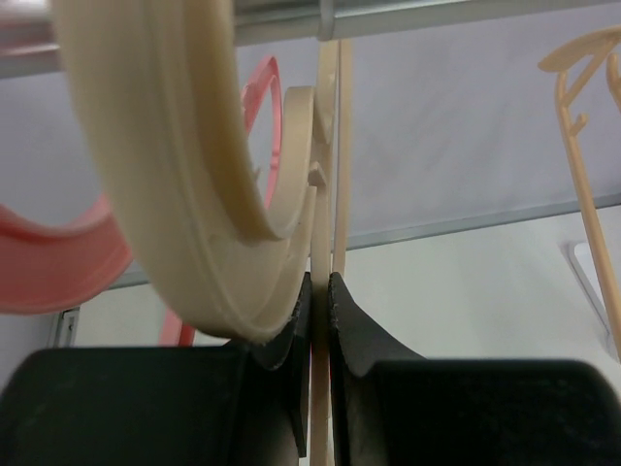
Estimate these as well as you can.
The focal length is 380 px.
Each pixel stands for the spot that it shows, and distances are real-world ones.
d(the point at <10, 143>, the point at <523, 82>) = 63.1 cm
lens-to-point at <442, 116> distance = 51.5 cm
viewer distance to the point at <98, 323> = 64.9 cm
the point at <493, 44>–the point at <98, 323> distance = 72.4 cm
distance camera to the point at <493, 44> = 43.4 cm
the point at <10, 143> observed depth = 43.0 cm
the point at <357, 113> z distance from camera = 48.5 cm
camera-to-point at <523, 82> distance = 48.9 cm
